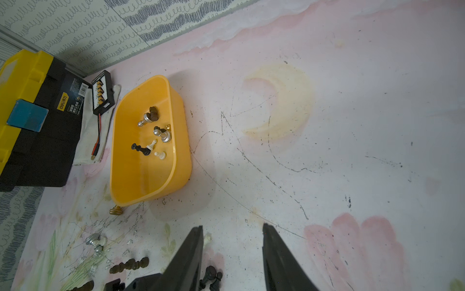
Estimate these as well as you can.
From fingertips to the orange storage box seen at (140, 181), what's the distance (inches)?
about 13.5 in

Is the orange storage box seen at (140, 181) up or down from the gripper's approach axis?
down

